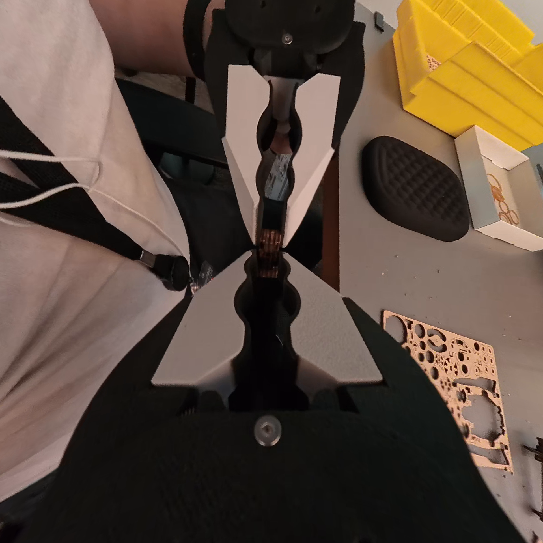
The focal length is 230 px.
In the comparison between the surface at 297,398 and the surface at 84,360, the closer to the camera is the surface at 84,360.
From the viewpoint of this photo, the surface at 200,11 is 0.186 m away.
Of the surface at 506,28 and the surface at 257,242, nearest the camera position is the surface at 257,242.
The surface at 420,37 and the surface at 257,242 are 0.462 m apart.
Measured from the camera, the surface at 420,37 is 0.348 m away.
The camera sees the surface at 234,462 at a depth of 0.045 m.
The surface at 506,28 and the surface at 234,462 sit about 0.744 m from each other.
